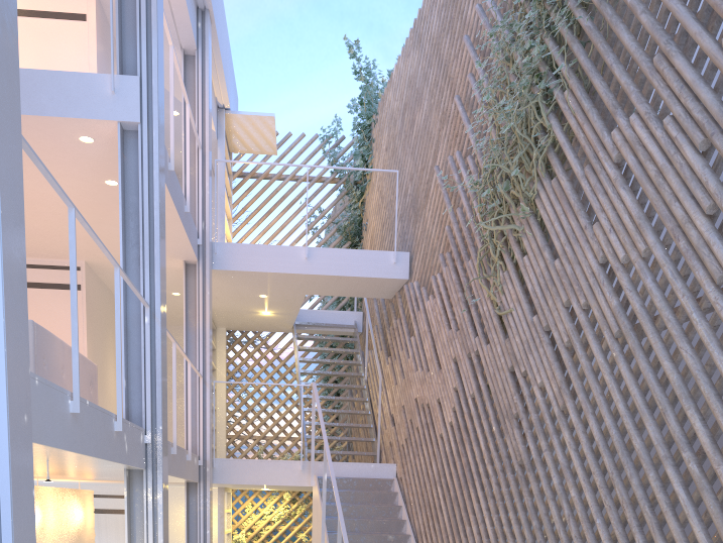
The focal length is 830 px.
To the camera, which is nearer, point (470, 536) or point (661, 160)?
point (661, 160)

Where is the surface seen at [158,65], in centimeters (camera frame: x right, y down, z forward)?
(-79, -73, 388)

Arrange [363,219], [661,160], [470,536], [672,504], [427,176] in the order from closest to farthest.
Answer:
[672,504]
[661,160]
[470,536]
[427,176]
[363,219]

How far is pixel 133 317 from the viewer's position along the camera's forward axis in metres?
3.68

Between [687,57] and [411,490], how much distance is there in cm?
307

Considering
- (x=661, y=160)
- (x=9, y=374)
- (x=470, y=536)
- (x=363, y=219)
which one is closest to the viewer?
(x=9, y=374)

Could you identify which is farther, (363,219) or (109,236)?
(363,219)

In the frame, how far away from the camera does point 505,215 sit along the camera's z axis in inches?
143

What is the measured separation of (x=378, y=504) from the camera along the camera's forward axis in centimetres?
524

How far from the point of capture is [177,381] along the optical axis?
24.0 feet

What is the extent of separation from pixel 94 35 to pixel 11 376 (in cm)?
388

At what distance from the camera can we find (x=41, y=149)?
4.08 meters

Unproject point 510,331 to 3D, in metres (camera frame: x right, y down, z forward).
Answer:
(0.62, 0.23, 3.69)

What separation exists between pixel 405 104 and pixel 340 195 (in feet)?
5.23

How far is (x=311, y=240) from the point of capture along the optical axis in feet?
25.7

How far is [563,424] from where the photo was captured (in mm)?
3018

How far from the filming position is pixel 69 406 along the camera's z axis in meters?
2.38

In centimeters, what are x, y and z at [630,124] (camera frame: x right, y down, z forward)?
(81, -40, 292)

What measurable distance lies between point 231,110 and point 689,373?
5.25 m

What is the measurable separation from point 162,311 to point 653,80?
1977mm

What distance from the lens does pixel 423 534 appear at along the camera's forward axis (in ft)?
15.4

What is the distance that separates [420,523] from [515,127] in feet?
7.29

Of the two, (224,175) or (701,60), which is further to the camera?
(224,175)
